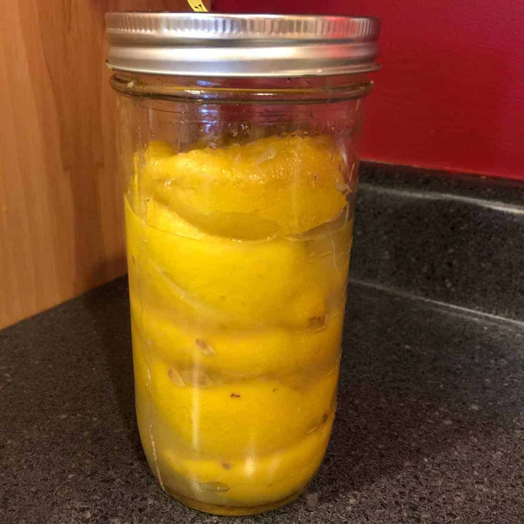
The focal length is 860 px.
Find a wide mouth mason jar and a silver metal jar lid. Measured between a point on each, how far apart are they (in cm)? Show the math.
Wide mouth mason jar: at (238, 240), depth ≈ 29.7 cm
Silver metal jar lid: at (241, 43), depth ≈ 27.4 cm
Offset in the image plane ≈ 6.2 cm
Depth offset = 29.7 - 27.4 = 2.3 cm
Distance = √(offset in the image plane² + depth offset²) = √(6.2² + 2.3²) = 6.6 cm
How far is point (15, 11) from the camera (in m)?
0.411
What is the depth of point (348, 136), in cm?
32.8
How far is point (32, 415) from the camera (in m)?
0.389
